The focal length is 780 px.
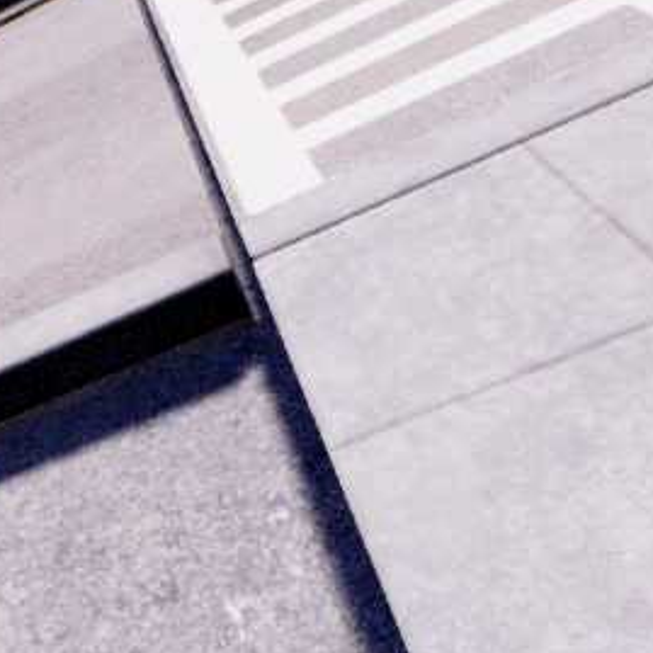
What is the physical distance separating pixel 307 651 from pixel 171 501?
3.21ft

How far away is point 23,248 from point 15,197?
32.1 inches

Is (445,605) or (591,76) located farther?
(591,76)

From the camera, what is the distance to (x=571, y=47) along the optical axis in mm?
4702

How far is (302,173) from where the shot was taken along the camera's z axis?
15.0 feet

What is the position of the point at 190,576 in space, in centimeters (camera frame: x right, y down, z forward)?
(-54, 99, 292)

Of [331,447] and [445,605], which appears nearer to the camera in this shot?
[445,605]

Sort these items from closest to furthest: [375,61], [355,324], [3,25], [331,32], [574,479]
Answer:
[574,479] → [355,324] → [375,61] → [331,32] → [3,25]

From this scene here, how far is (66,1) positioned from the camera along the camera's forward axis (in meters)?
9.07

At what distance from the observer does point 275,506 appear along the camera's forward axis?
3080mm

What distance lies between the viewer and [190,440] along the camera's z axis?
11.5 ft

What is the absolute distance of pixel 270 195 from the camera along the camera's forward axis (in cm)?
450

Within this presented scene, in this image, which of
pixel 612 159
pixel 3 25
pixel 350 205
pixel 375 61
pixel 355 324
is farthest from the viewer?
pixel 3 25

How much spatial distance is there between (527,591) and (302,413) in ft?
5.04

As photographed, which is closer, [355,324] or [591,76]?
[355,324]

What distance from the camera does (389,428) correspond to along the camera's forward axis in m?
2.62

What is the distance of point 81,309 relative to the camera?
3653mm

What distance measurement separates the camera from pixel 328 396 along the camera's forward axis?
110 inches

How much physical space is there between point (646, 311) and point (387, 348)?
82 centimetres

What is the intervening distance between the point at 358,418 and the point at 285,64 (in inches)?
148

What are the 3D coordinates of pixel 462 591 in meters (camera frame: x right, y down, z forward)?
(0.35, 0.72, 2.11)

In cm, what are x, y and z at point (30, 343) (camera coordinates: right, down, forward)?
(-143, 8, 356)

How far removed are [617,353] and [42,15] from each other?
843 centimetres
